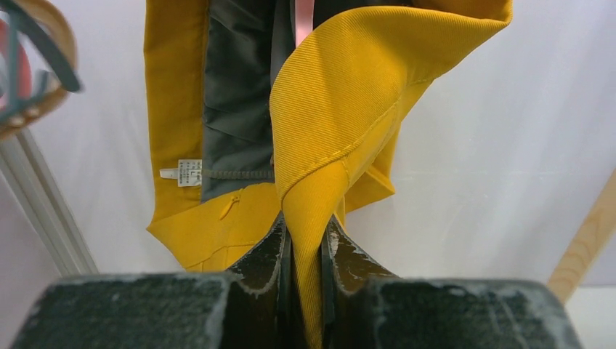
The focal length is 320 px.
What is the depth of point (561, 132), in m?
0.404
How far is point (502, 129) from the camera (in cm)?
40.0
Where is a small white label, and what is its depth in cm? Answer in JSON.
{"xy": [190, 174], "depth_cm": 26.0}
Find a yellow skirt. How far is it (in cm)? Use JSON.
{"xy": [341, 95], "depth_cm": 10.4}
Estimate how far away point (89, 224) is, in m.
0.462
